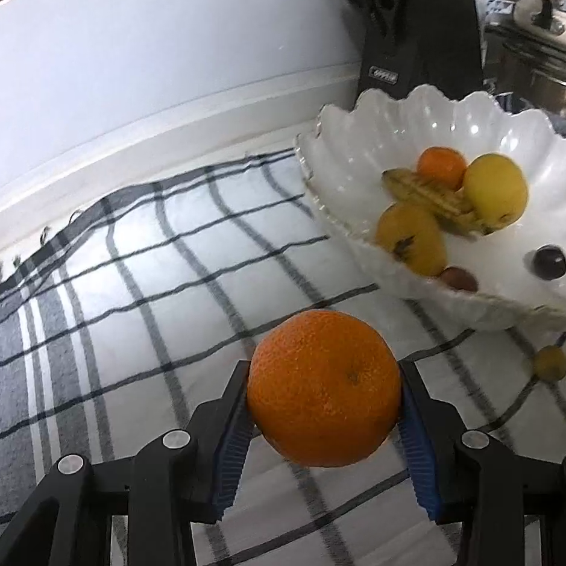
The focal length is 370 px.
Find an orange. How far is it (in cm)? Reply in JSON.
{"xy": [325, 388], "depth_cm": 9.1}
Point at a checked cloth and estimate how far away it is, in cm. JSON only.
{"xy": [137, 325], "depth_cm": 23.5}
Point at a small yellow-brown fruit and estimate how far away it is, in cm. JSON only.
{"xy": [551, 364], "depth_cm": 18.6}
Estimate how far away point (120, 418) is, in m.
0.188
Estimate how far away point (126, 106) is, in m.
0.319
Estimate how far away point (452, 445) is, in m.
0.076
